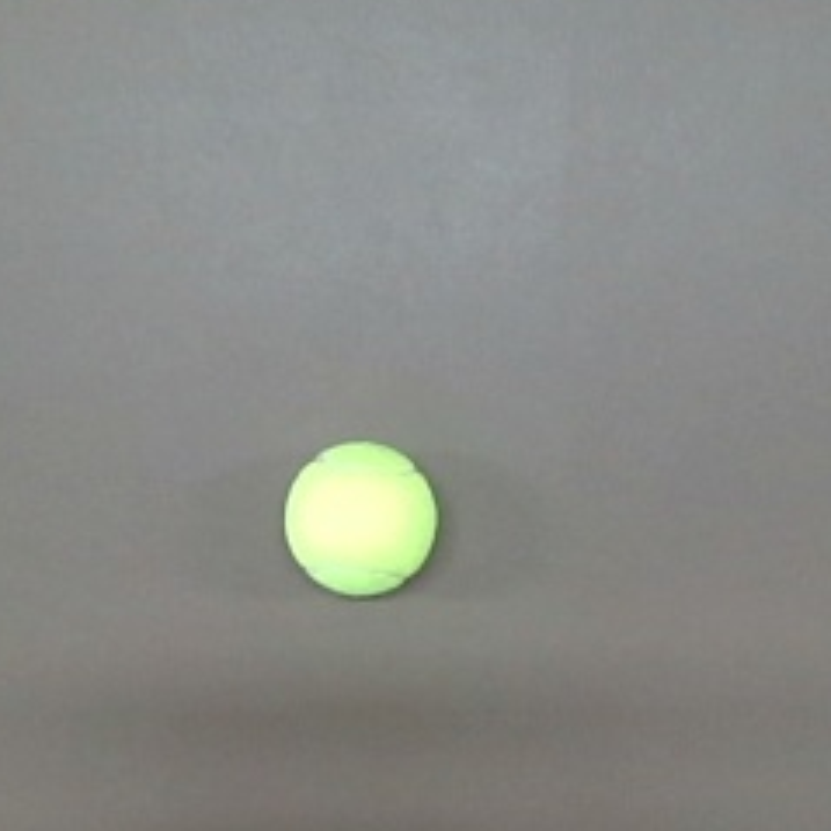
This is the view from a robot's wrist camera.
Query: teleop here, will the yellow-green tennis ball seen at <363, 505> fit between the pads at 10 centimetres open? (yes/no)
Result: yes
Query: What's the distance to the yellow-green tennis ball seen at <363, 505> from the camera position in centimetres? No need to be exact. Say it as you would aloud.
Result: fifty-seven centimetres
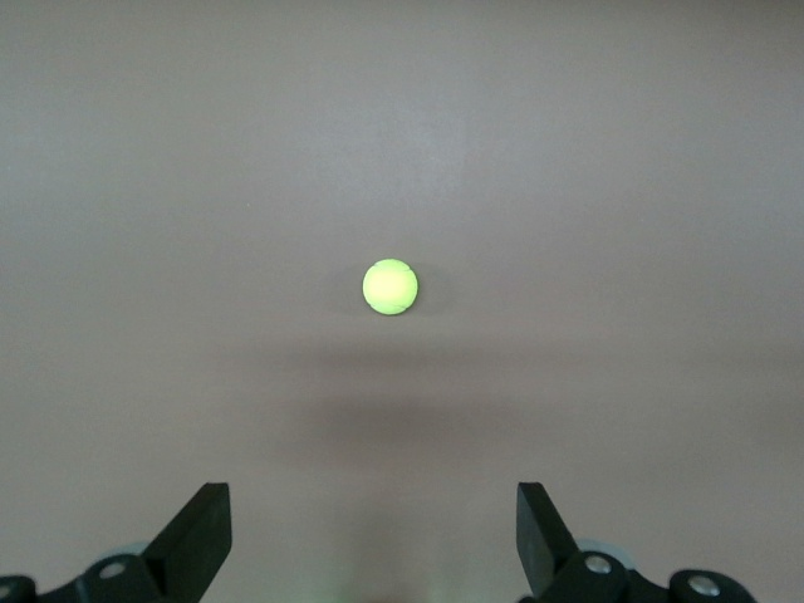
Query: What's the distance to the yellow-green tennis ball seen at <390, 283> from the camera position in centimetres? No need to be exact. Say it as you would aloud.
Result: fifty-seven centimetres
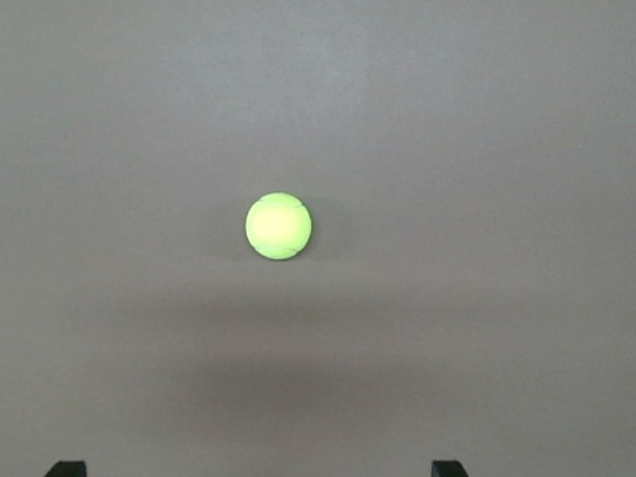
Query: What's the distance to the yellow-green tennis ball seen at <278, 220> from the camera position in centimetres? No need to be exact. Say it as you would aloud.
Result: fifty-seven centimetres
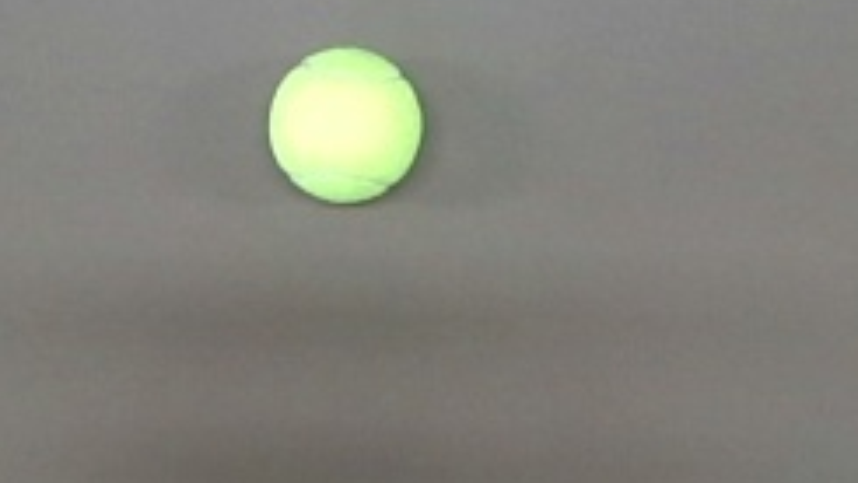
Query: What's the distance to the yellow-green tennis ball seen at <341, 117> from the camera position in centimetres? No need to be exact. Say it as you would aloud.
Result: fifty-seven centimetres
